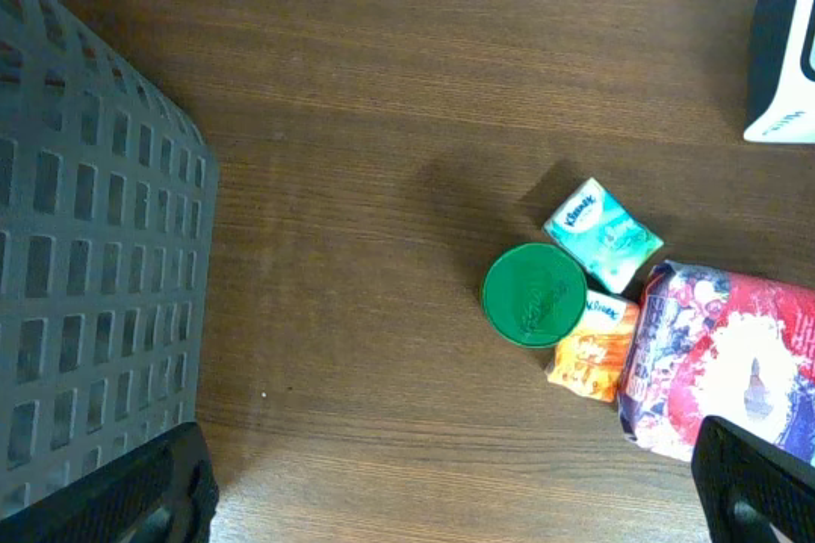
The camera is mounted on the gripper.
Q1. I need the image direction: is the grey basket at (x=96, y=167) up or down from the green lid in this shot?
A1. up

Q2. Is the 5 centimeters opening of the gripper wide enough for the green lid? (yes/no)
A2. no

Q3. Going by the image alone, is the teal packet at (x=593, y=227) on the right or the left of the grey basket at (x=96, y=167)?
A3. right

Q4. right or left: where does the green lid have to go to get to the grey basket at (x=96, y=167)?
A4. left

